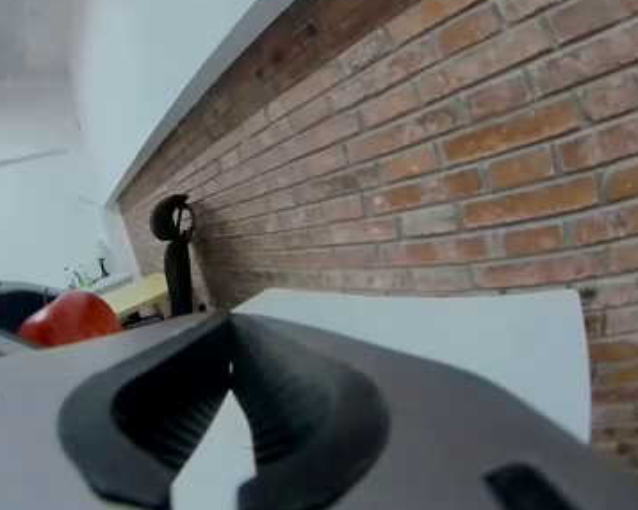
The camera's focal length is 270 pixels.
(1) Range to the apple @ (70, 320)?
1: 32 millimetres 2: 66 millimetres 3: 16 millimetres 4: 136 millimetres
Solution: 4
(2) If you stretched a string from the apple @ (70, 320) straight to the surface at (25, 72), how long would it be?
1: 6692 millimetres 2: 3234 millimetres 3: 1563 millimetres
Solution: 2
(3) Does the surface at (218, 18) appear deeper in the image than the surface at (72, 98)?
1: Yes 2: No
Solution: 2
(4) does the surface at (25, 72) sit closer to the lens than the surface at (473, 343) does
1: No 2: Yes
Solution: 1
(5) Which has the larger depth value, the surface at (97, 50) or the surface at (350, 279)?
1: the surface at (350, 279) 2: the surface at (97, 50)
Solution: 2
(6) distance camera the surface at (182, 22)
1: 237 millimetres 2: 896 millimetres 3: 122 millimetres 4: 460 millimetres
Solution: 4
